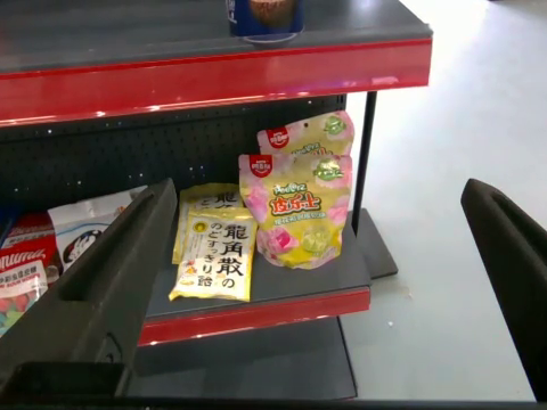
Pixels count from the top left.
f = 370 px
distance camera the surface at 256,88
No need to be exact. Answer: 32 centimeters.
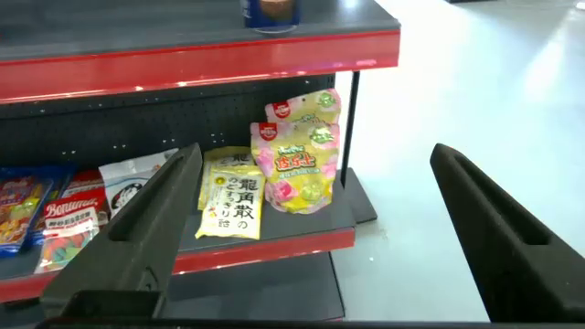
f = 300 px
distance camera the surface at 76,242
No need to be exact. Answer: 61 centimeters.
